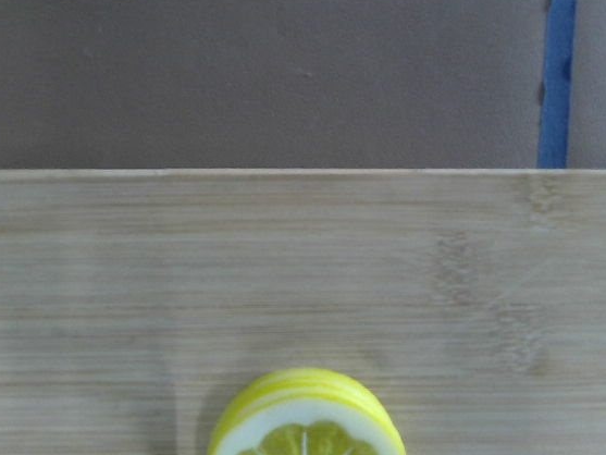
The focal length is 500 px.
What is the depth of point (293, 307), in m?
0.16
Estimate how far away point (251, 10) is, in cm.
17.6
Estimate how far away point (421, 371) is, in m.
0.16
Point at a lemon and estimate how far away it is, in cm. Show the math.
Location: (306, 412)
Endpoints: (224, 412), (386, 412)
Size in the image = 386 − 224 = 162 px
Actual size ≈ 4.7 cm
Depth = focal length × actual size / size in the image = 500 × 4.7 / 162 = 14.5 cm
